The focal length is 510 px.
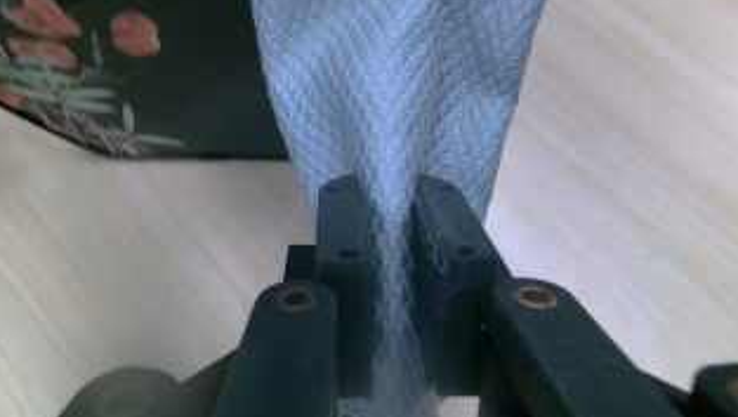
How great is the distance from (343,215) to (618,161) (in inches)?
7.01

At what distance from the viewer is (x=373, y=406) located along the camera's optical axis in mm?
95

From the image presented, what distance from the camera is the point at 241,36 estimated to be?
0.512 ft

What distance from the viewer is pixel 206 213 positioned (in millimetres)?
221

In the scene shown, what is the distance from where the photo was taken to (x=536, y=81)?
9.26 inches

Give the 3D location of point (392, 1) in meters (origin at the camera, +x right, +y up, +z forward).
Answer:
(0.004, 0.039, 0.095)

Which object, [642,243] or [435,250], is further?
[642,243]

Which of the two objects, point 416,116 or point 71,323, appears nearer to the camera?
point 416,116

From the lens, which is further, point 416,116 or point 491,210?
point 491,210

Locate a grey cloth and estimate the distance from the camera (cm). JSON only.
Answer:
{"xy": [406, 48], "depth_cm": 9.4}

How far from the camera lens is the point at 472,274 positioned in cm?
7.5

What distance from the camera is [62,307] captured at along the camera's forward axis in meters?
0.211

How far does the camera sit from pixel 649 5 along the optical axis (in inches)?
9.70

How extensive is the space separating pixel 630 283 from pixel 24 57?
23.9 centimetres

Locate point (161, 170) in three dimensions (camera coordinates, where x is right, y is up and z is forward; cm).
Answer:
(-9.4, 1.7, 22.7)

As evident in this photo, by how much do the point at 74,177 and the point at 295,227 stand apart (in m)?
0.107

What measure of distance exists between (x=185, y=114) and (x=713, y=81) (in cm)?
22.9

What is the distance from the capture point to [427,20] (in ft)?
0.309
